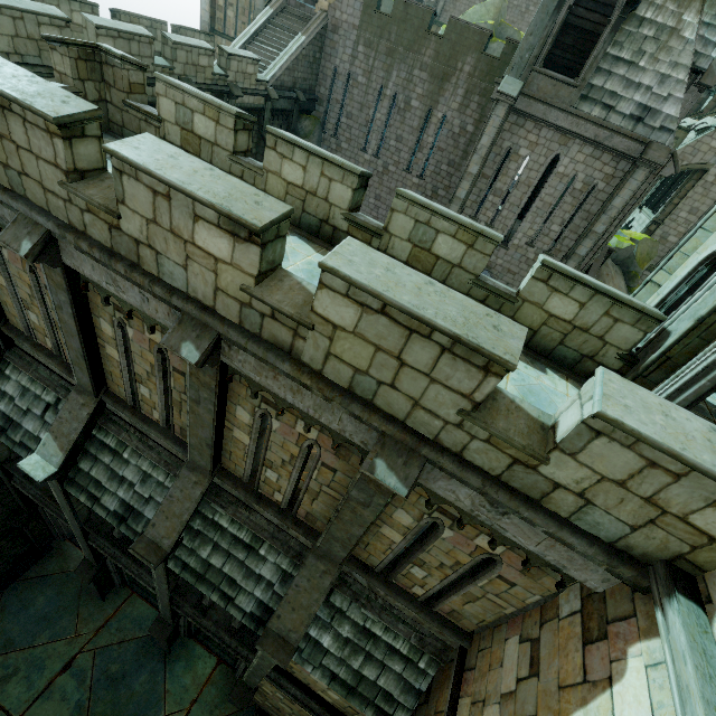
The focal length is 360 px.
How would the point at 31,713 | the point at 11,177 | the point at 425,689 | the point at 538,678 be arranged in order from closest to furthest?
the point at 538,678
the point at 11,177
the point at 425,689
the point at 31,713

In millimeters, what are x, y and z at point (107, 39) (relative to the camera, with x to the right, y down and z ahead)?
(-8223, -10467, 11773)

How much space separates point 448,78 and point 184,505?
23673 mm

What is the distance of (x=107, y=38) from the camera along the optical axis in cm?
1176

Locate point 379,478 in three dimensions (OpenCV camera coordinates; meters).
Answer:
(0.26, 1.46, 4.33)

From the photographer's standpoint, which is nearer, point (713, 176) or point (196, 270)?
point (196, 270)

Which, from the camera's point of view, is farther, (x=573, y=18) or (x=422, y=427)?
(x=573, y=18)

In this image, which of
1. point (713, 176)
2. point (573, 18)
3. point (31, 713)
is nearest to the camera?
point (31, 713)

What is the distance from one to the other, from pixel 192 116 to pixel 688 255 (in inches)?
407

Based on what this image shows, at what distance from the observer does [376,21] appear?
64.7 feet

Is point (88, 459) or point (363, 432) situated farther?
point (88, 459)

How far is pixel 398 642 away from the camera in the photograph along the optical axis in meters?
7.30

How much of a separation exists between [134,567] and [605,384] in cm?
1265

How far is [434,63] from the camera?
19562 millimetres

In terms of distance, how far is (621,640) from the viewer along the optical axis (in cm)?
411

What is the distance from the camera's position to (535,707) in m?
4.73

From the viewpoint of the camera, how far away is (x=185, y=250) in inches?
177

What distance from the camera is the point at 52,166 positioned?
478cm

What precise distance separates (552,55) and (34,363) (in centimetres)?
3058

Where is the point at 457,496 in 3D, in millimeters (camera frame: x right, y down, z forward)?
(1279, 1785, 4625)

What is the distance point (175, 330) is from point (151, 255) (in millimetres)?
1047

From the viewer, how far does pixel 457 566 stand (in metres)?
5.81

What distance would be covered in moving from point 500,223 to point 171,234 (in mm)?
18502
